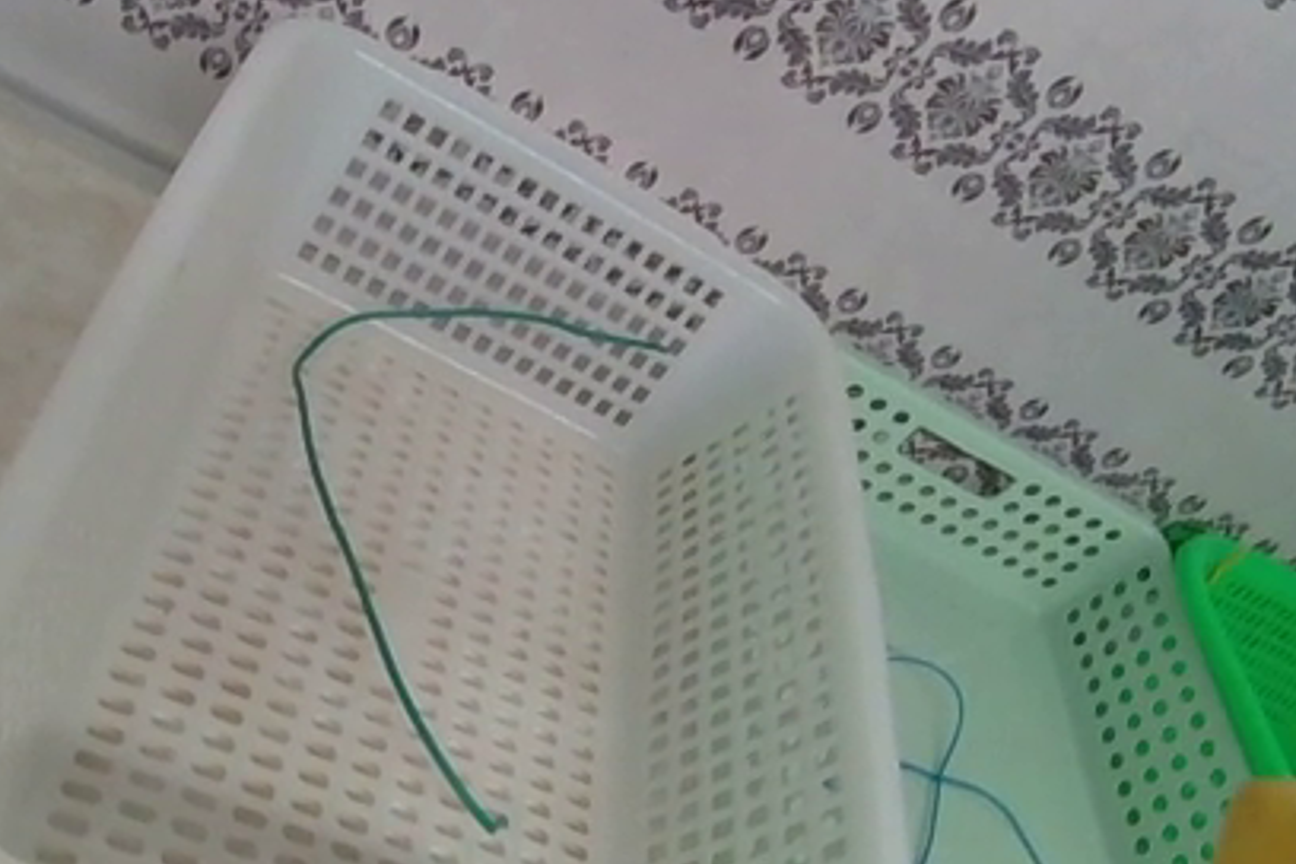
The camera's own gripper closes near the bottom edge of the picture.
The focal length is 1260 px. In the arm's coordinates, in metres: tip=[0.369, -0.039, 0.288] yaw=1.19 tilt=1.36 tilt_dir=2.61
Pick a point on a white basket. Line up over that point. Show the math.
White basket: pixel (614, 541)
Where the gripper would land: below the picture
Gap right in the picture: about 0.182 m
Gap up in the picture: about 0.306 m
Picture right, in the arm's axes = (cos(yaw), sin(yaw)) = (cos(1.19), sin(1.19)) = (0.372, 0.928)
Picture up, in the arm's axes = (-sin(yaw), cos(yaw)) = (-0.928, 0.372)
Move = gap right * picture right + gap up * picture up = 0.182 * (0.372, 0.928) + 0.306 * (-0.928, 0.372) = (-0.216, 0.283) m
New position = tip + move = (0.369, -0.039) + (-0.216, 0.283) = (0.153, 0.244) m
Length of the move = sqrt((-0.216)^2 + 0.283^2) = 0.356 m
Already lined up (within 0.02 m)? 0.356 >= 0.02, so no
